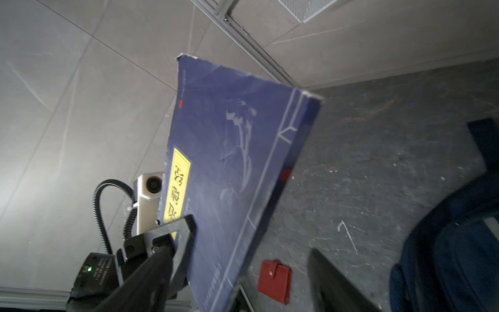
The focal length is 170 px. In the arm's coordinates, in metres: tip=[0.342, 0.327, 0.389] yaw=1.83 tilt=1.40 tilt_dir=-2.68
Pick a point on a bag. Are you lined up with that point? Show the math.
Bag: at (444, 276)
Where the gripper would land if lowered straight down: below the image
Error right in the image ≈ 0.049 m
Error up in the image ≈ 0.034 m
Image right, in the arm's axes = (cos(yaw), sin(yaw)) = (cos(1.83), sin(1.83)) = (-0.256, 0.967)
Image up, in the arm's axes = (-sin(yaw), cos(yaw)) = (-0.967, -0.256)
Move = error right · image right + error up · image up = 0.049 · (-0.256, 0.967) + 0.034 · (-0.967, -0.256) = (-0.045, 0.039) m
Goal = tip + move = (0.342, 0.327) + (-0.045, 0.039) = (0.297, 0.366) m
Distance to move = √((-0.045)² + 0.039²) = 0.060 m
Lined up (within 0.02 m)? 0.060 ≥ 0.02, so no
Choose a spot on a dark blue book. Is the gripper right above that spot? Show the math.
Dark blue book: at (241, 122)
Where the gripper would land if lowered straight down: below the image
Error right in the image ≈ 0.037 m
Error up in the image ≈ 0.051 m
Image right, in the arm's axes = (cos(yaw), sin(yaw)) = (cos(1.83), sin(1.83)) = (-0.256, 0.967)
Image up, in the arm's axes = (-sin(yaw), cos(yaw)) = (-0.967, -0.256)
Move = error right · image right + error up · image up = 0.037 · (-0.256, 0.967) + 0.051 · (-0.967, -0.256) = (-0.059, 0.023) m
Goal = tip + move = (0.342, 0.327) + (-0.059, 0.023) = (0.283, 0.350) m
Distance to move = √((-0.059)² + 0.023²) = 0.063 m
Lined up (within 0.02 m)? 0.063 ≥ 0.02, so no
